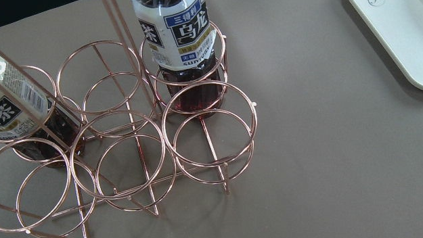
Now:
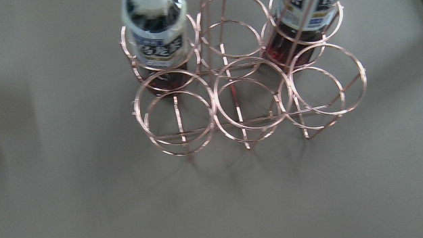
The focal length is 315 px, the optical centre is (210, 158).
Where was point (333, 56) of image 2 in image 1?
[251, 94]
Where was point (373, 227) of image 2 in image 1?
out of view
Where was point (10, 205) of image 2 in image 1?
out of view
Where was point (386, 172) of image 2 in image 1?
[332, 222]
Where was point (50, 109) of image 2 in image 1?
out of view
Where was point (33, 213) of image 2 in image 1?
out of view
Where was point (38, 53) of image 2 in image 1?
out of view
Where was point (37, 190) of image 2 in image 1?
out of view
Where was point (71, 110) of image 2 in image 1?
out of view
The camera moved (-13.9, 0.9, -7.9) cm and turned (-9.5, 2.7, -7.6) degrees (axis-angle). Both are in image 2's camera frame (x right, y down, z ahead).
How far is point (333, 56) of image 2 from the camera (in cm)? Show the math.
Match in image 1: (251, 94)
Lens distortion: small
With the camera's turn undone = (251, 94) rotated by (9.5, -2.7, 7.6) degrees = (250, 43)
Disparity in x = 250 - 333 = -83 px
Pixels from centre = 250 - 210 = 40 px
Depth = (focal length * move right - pixels from centre * move ahead) / disparity = (315 * (-13.9) - 40 * (-7.9)) / (-83) = (-4378.5 - (-316)) / (-83) = -4062.5 / (-83) = 48.9 cm
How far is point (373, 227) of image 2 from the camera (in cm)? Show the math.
Match in image 1: out of view, so can't triangulate
Estimated depth ≈ 44.3 cm
